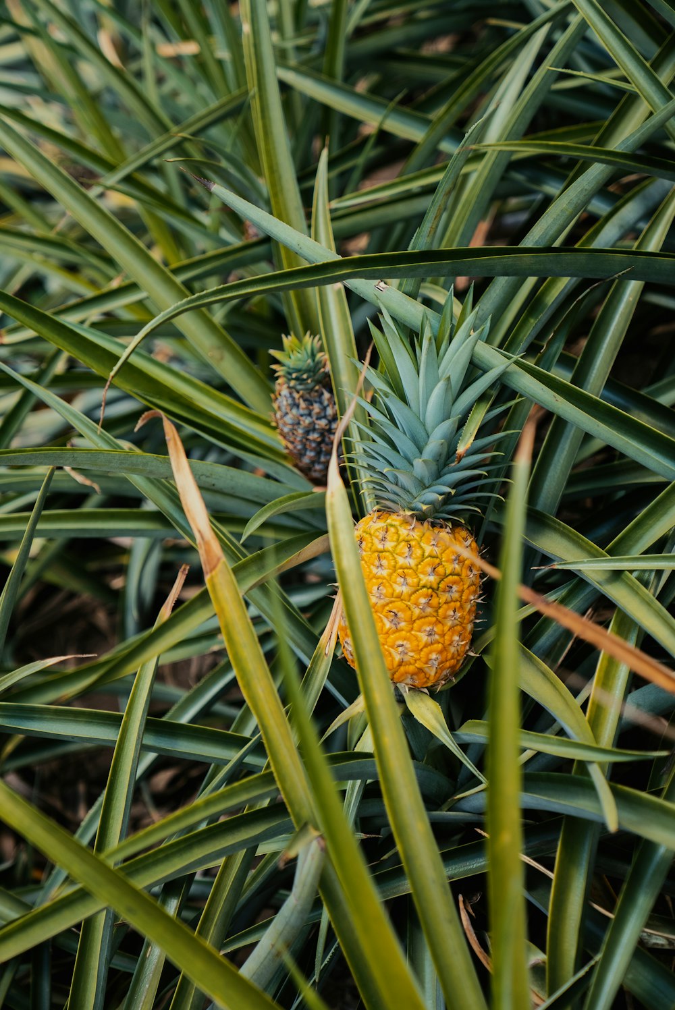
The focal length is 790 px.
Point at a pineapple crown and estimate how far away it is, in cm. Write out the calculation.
Pixel: (429, 418)
Edge pixels: (423, 517), (449, 293)
Apparent size = √((449 - 423)² + (517 - 293)²) = 226 px
True size ≈ 16.0 cm
Depth = focal length × true size / apparent size = 790 × 16.0 / 226 = 55.9 cm
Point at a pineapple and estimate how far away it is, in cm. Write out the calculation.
Pixel: (423, 498)
Edge pixels: (414, 686), (451, 295)
Apparent size = √((451 - 414)² + (686 - 295)²) = 393 px
True size ≈ 28.0 cm
Depth = focal length × true size / apparent size = 790 × 28.0 / 393 = 56.3 cm
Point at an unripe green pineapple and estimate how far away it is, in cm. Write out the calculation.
Pixel: (305, 405)
Edge pixels: (296, 337), (315, 483)
Apparent size = √((315 - 296)² + (483 - 337)²) = 147 px
True size ≈ 12.9 cm
Depth = focal length × true size / apparent size = 790 × 12.9 / 147 = 69.3 cm
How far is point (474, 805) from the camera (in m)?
0.58
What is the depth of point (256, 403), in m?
0.79
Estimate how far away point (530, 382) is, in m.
0.56
